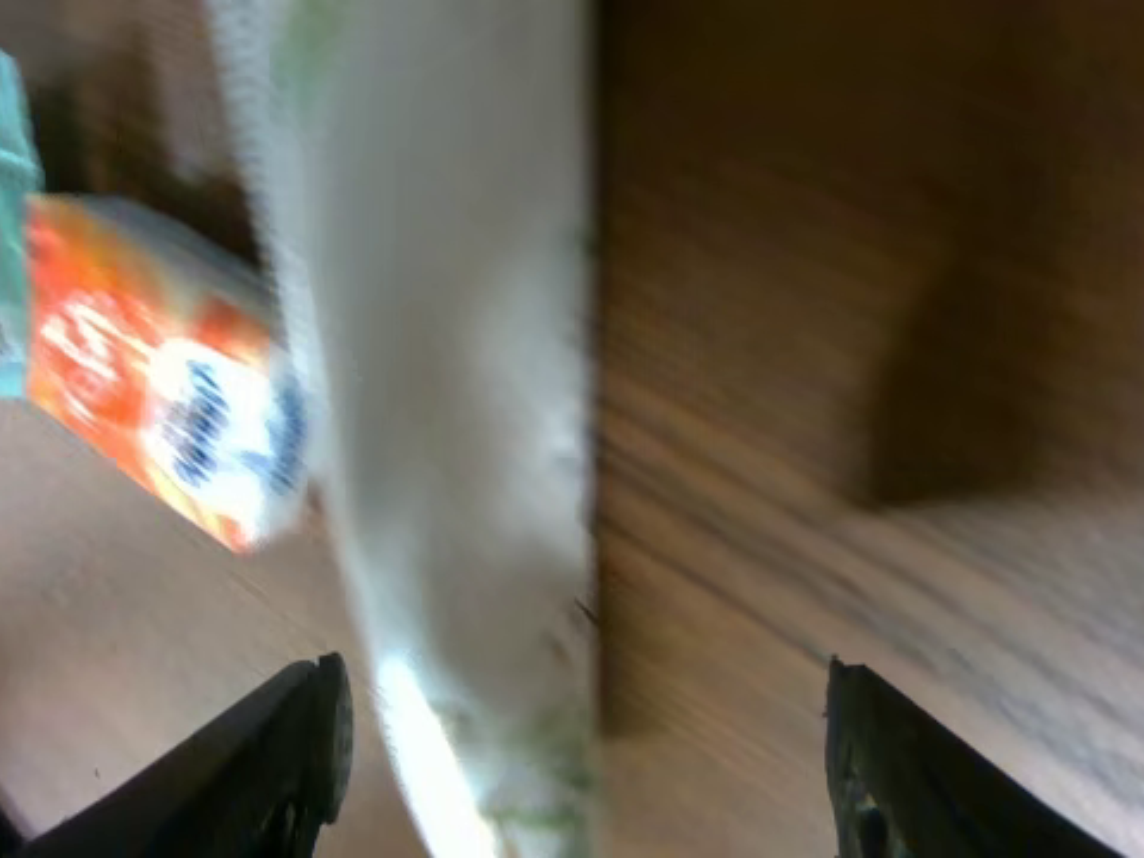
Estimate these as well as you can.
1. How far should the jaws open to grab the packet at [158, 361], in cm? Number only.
5.1
